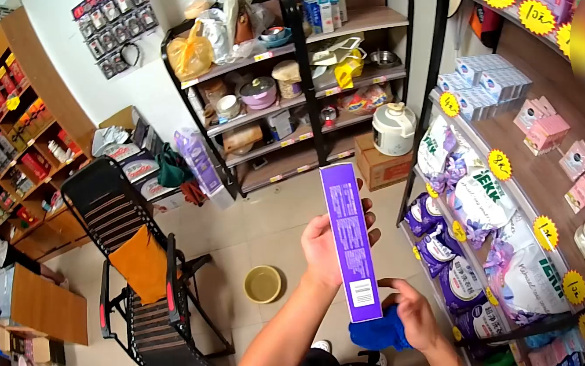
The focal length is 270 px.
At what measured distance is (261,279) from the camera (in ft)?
5.36

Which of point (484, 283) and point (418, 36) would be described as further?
point (418, 36)

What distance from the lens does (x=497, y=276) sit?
2.291 ft

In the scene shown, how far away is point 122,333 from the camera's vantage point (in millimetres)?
1204

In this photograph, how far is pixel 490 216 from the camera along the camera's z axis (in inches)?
30.20

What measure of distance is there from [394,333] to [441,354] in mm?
89

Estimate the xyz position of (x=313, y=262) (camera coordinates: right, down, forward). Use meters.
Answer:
(0.031, 0.123, 0.405)

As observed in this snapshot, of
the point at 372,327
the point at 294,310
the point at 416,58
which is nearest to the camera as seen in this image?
the point at 372,327

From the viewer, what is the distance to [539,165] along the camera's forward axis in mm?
549

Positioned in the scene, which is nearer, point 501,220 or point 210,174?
point 501,220

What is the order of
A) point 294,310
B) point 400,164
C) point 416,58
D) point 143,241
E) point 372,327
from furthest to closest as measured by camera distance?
point 400,164 > point 416,58 > point 143,241 > point 294,310 > point 372,327

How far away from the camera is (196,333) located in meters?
1.52

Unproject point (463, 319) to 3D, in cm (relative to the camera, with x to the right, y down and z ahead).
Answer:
(90.7, 75.1, 110.7)

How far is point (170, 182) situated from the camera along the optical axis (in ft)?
5.68

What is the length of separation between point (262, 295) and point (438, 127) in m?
1.35

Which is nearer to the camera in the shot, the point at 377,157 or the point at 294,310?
the point at 294,310

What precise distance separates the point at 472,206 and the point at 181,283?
4.639 ft

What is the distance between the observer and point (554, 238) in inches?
16.51

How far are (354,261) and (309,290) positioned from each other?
104 mm

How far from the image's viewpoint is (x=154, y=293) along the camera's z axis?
1287 mm

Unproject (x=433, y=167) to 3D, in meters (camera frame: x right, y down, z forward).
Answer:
(0.562, -0.064, 0.972)

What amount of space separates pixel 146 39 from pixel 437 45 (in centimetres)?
143.8

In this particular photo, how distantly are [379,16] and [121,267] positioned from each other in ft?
7.05
